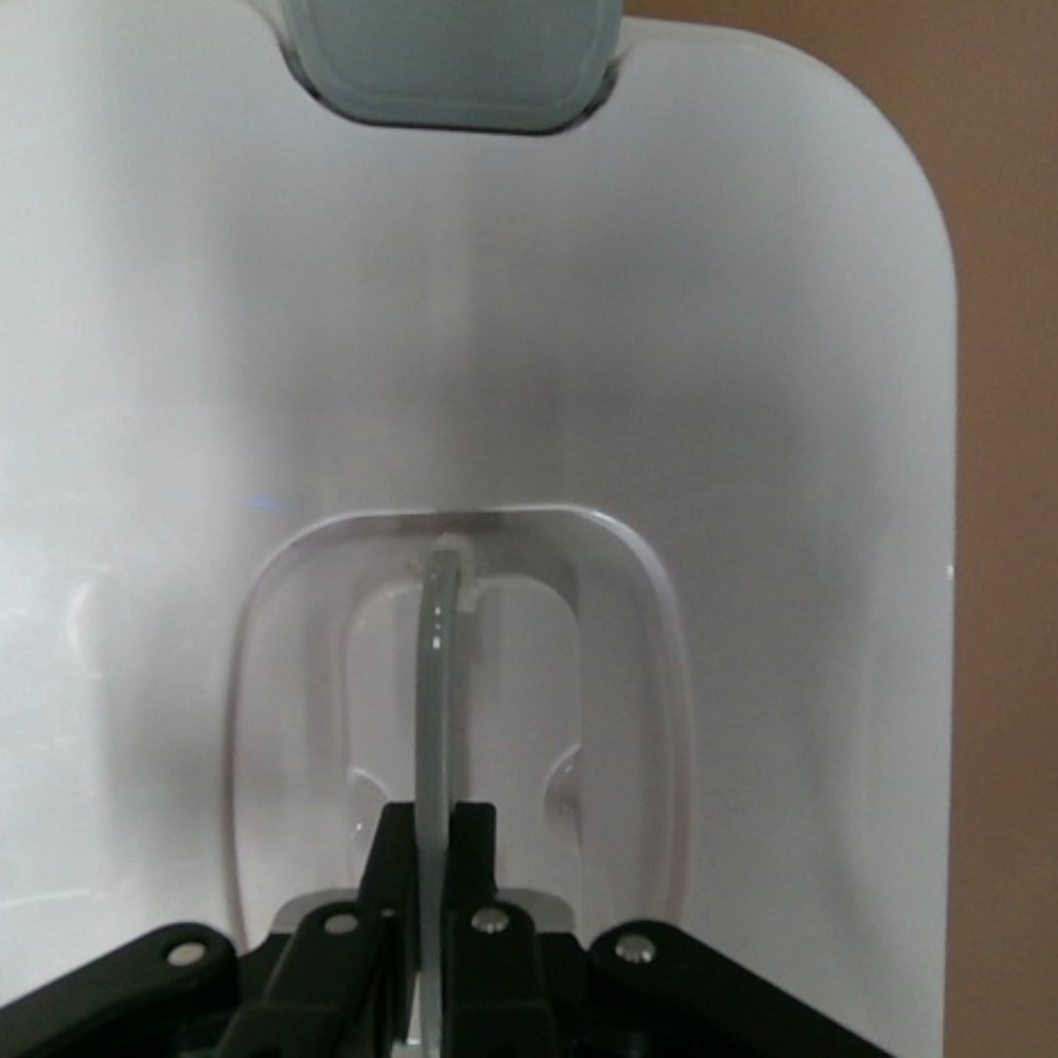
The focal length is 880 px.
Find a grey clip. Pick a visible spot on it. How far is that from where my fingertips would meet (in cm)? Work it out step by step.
Where the fingertips would meet: at (434, 856), depth ≈ 16.4 cm
Grey clip: at (450, 53), depth ≈ 17.6 cm
Forward = object depth - fingertip depth = 17.6 - 16.4 = 1.2 cm
Right of the fingertips ≈ 0.2 cm
Down from the fingertips ≈ -15.8 cm
Straight-line distance = √(forward² + right² + down²) = √(1.2² + 0.2² + (-15.8)²) = 15.8 cm
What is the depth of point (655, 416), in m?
0.193
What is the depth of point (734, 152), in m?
0.187
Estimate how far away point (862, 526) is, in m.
0.200
